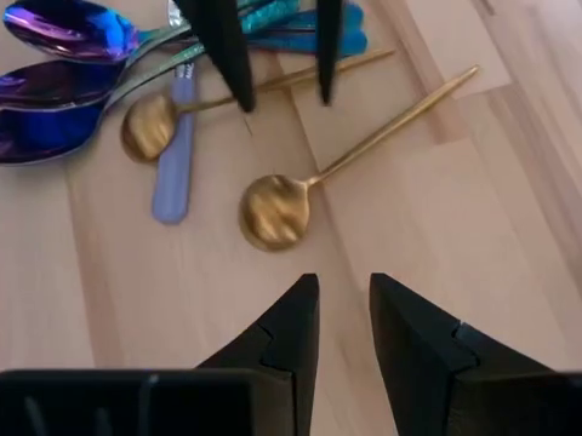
distance camera the spot at <24, 252> About 21.5 cm
Is the spot at <532, 217> more distant from the camera than 40 cm? No
Work out how far the spot at <564, 359> is from the camera's viewpoint. About 18.9 cm
The spot at <548, 336> from the spot at <24, 252>, distance? About 27.7 cm
